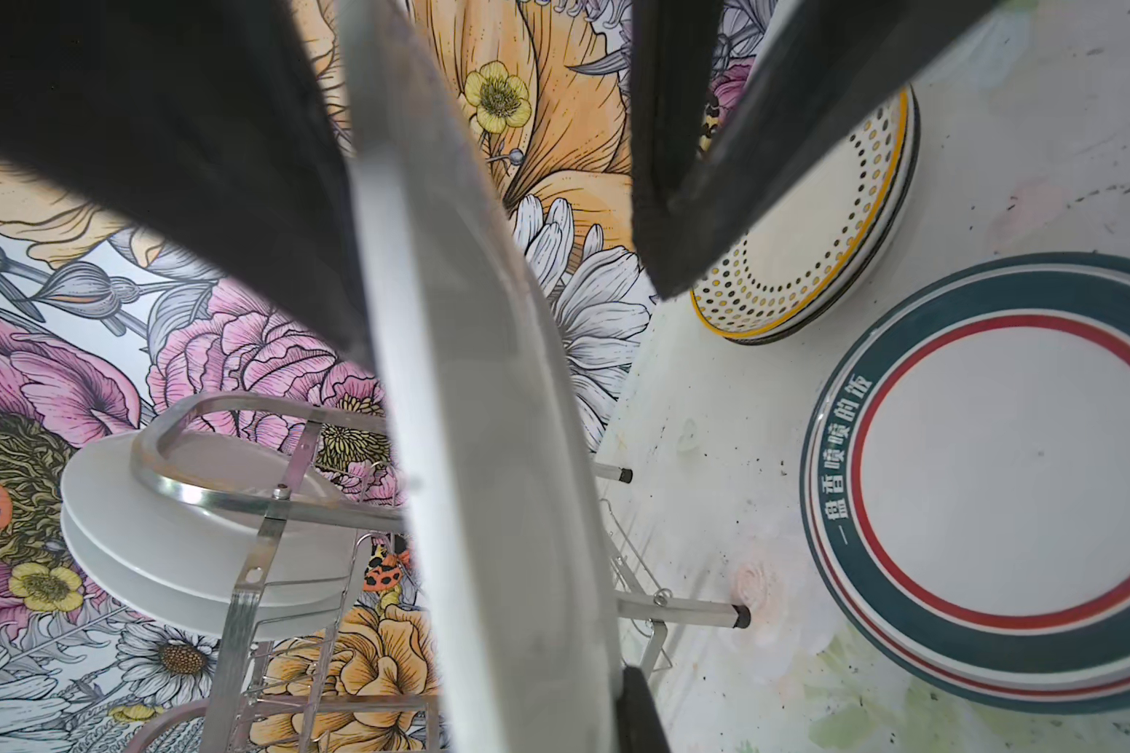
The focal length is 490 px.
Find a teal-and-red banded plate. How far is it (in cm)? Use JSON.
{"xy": [1058, 486], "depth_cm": 22.3}
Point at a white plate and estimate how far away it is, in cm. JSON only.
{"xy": [194, 614], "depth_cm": 26.3}
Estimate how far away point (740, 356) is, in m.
0.457
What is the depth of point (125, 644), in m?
0.573
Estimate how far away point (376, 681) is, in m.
0.704
